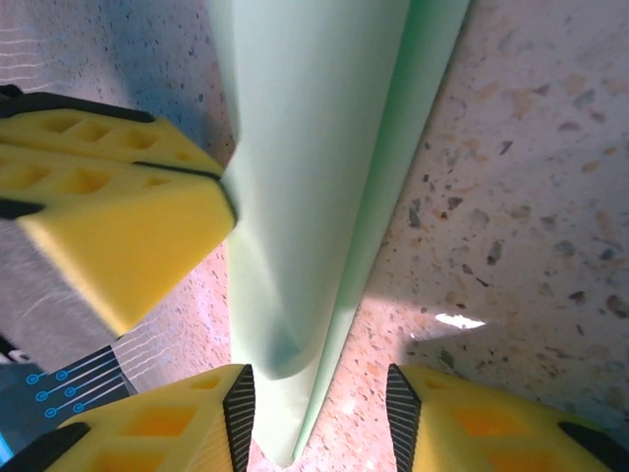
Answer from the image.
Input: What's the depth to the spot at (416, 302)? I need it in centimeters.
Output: Close to 8.2 cm.
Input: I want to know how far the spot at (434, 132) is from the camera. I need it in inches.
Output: Depth: 2.5 in.
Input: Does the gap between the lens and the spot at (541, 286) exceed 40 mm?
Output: Yes
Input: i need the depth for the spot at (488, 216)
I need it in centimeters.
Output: The spot at (488, 216) sits about 6.3 cm away.
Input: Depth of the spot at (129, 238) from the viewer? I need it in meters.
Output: That's 0.081 m.
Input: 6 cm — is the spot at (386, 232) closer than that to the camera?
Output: No
